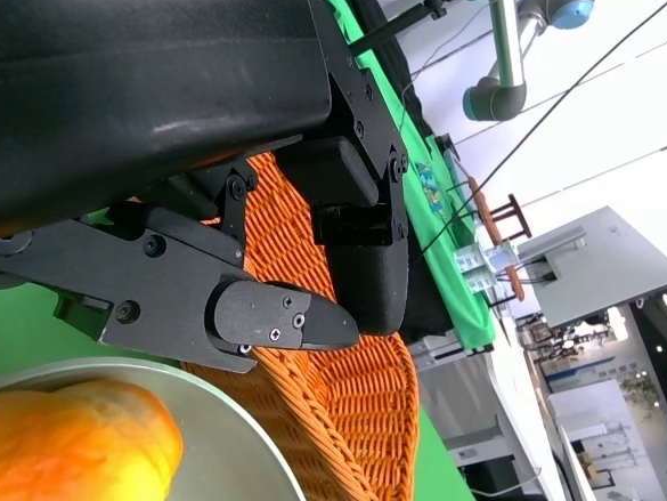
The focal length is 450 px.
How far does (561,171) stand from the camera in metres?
1.879

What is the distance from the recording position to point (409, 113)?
3.665 feet

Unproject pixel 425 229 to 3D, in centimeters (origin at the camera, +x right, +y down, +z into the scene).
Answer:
(18.5, -4.1, 89.2)

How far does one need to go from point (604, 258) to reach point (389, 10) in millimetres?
983

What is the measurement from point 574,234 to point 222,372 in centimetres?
139.5

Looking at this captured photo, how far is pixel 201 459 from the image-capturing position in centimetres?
20.1

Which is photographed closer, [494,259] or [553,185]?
[494,259]

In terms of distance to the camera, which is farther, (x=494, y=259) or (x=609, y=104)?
(x=609, y=104)

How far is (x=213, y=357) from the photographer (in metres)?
0.106

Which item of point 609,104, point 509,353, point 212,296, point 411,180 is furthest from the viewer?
point 609,104

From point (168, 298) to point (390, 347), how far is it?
1.153 ft

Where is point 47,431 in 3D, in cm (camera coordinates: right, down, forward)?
(-7.2, 4.5, 11.2)

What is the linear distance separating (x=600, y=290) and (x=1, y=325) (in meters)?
1.327

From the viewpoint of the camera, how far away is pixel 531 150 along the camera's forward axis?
1.866 m

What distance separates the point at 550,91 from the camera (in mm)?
1762

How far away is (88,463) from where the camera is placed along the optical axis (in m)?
0.111

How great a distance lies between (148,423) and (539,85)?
77.79 inches

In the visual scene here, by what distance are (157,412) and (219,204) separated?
0.079 meters

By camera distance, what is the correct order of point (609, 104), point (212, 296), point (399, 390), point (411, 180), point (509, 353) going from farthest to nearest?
point (609, 104) > point (509, 353) > point (411, 180) > point (399, 390) > point (212, 296)

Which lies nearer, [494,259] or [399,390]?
[399,390]

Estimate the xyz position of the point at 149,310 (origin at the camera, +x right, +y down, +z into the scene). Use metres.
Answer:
(-0.038, 0.012, 0.092)

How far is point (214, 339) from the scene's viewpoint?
0.349ft

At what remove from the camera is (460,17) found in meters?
1.698
